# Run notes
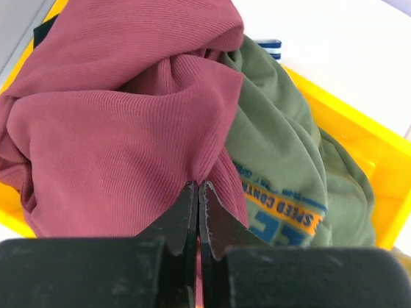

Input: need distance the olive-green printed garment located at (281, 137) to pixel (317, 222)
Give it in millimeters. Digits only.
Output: 54
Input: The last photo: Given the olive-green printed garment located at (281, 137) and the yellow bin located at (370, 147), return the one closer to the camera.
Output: olive-green printed garment
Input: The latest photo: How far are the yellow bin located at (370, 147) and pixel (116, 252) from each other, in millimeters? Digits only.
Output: 313
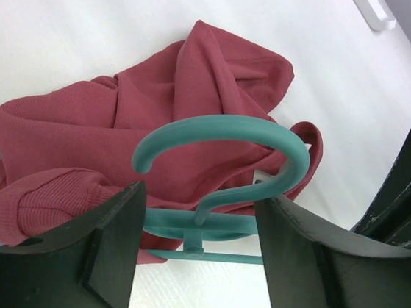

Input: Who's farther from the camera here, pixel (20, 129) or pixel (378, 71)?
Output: pixel (378, 71)
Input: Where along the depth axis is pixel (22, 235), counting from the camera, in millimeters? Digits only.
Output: 139
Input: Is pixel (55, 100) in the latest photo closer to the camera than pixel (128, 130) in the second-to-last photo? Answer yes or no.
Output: No.
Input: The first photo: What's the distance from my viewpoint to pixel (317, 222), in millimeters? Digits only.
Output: 168
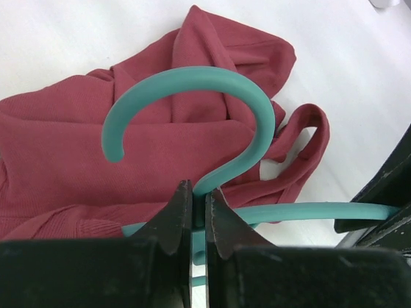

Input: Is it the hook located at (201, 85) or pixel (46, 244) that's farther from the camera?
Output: hook located at (201, 85)
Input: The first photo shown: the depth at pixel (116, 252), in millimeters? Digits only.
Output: 33
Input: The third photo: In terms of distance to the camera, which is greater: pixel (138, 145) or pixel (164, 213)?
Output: pixel (138, 145)
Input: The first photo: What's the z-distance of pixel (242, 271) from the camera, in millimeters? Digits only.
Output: 32
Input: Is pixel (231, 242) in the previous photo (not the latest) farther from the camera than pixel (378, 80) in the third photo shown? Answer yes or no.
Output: No.
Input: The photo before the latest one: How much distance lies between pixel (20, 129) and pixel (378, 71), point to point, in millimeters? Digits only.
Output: 538
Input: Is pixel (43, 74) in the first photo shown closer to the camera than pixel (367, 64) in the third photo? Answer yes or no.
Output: Yes.
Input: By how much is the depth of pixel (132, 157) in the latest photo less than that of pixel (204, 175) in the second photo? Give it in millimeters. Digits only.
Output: 55
